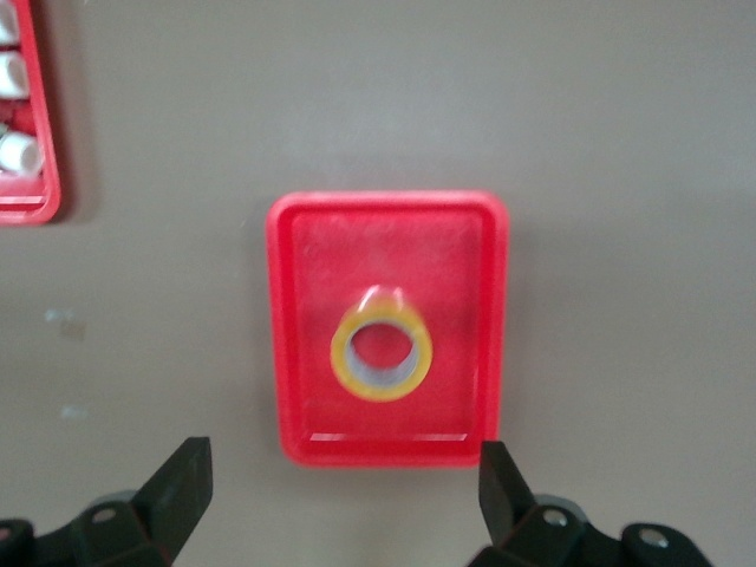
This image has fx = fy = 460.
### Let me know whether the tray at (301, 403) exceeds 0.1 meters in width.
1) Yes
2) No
1) Yes

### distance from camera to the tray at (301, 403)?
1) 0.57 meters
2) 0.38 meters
1) 0.57 meters

